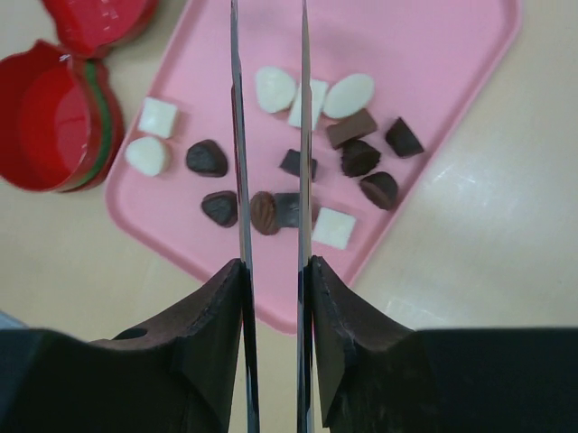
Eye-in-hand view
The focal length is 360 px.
How far away does the spot at pixel (374, 299) sit from the point where this was shot in cm? Digits only.
=> 28.5
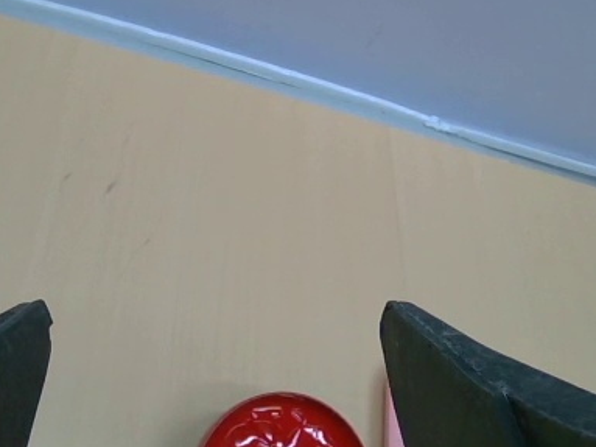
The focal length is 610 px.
How far away does the spot at pixel (178, 41) sit from the point where this was shot in cm? Digits only.
=> 57.8
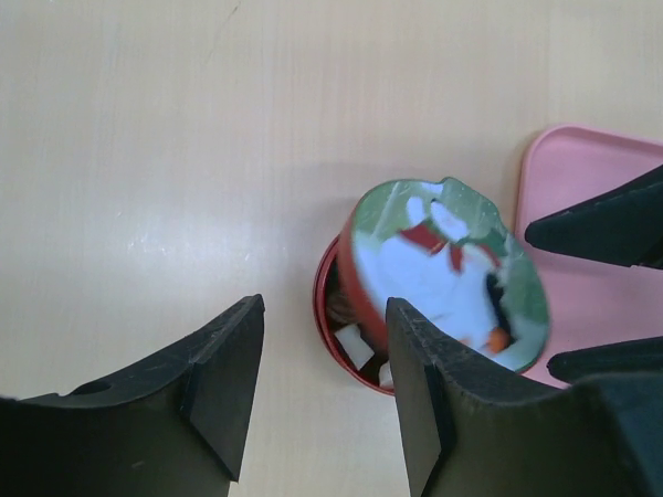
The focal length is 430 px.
How far away does the spot at pixel (656, 27) sit from the point where this was shot in cm? Digits only.
=> 30.9
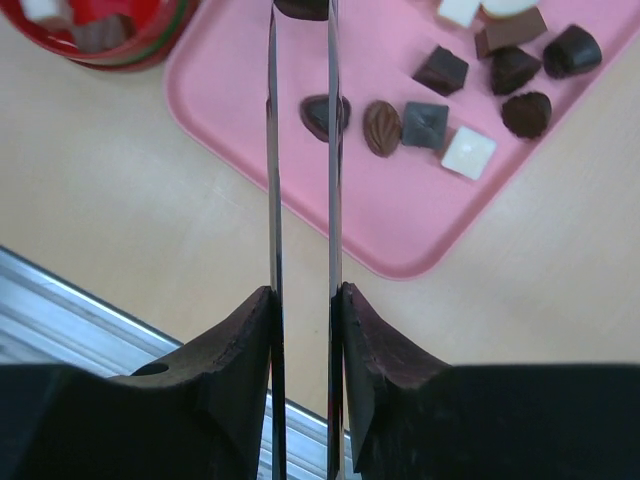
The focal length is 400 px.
How far away does the spot at pixel (34, 266) sit from the point where this was shot in cm? Digits only.
=> 28.7
